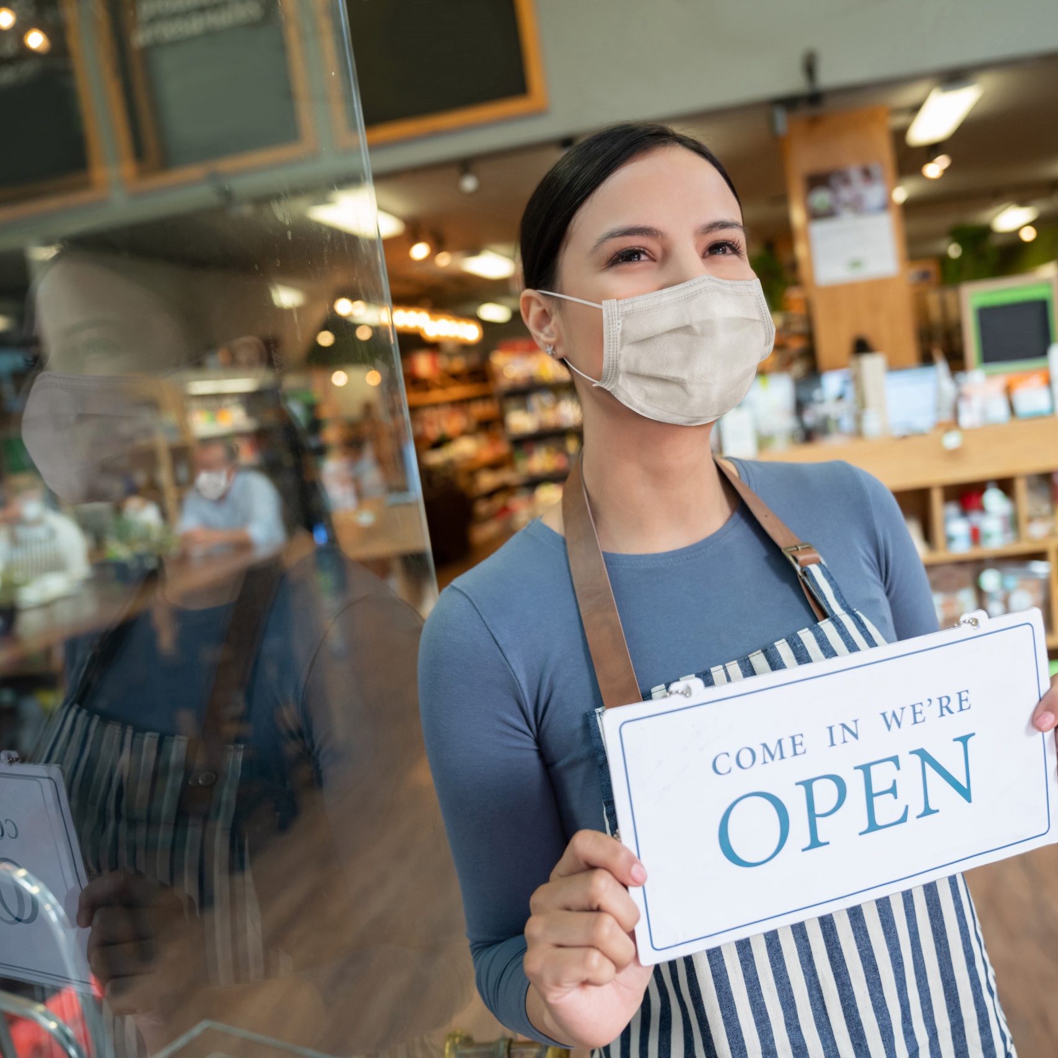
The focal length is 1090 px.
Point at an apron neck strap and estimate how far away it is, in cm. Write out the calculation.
Pixel: (606, 600)
Endpoints: (580, 603), (790, 530)
Size in pixels = sqrt((790 - 580)^2 + (603 - 530)^2) = 222 px
Actual size ≈ 14.9 cm
Depth = focal length * actual size / size in pixels = 1090 * 14.9 / 222 = 73.2 cm
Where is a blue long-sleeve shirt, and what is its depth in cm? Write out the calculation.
Pixel: (552, 690)
Endpoints: (447, 814), (861, 471)
Size in pixels = sqrt((861 - 447)^2 + (814 - 471)^2) = 538 px
Actual size ≈ 35.8 cm
Depth = focal length * actual size / size in pixels = 1090 * 35.8 / 538 = 72.5 cm
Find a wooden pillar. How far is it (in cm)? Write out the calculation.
Pixel: (848, 297)
Endpoints: (832, 113), (896, 367)
Size in pixels = sqrt((896 - 832)^2 + (367 - 113)^2) = 262 px
Actual size ≈ 81.3 cm
Depth = focal length * actual size / size in pixels = 1090 * 81.3 / 262 = 338.2 cm
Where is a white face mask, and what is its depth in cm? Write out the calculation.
Pixel: (683, 348)
Endpoints: (578, 373), (775, 327)
Size in pixels = sqrt((775 - 578)^2 + (373 - 327)^2) = 202 px
Actual size ≈ 14.5 cm
Depth = focal length * actual size / size in pixels = 1090 * 14.5 / 202 = 78.2 cm
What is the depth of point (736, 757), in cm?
63.6
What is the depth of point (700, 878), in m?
0.629
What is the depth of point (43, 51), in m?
0.542
